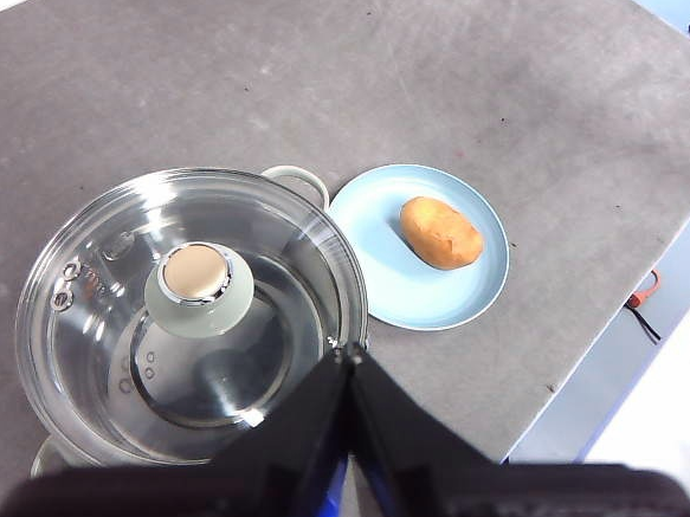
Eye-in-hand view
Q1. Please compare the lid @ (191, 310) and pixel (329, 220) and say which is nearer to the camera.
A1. The lid @ (191, 310)

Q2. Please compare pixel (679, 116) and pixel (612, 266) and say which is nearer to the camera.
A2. Pixel (612, 266)

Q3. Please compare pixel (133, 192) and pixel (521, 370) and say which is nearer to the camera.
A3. Pixel (133, 192)

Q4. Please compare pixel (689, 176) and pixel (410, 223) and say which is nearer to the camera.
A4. Pixel (410, 223)

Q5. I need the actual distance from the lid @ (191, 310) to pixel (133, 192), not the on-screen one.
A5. 0.138 m

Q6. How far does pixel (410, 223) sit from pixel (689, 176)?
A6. 0.397 m

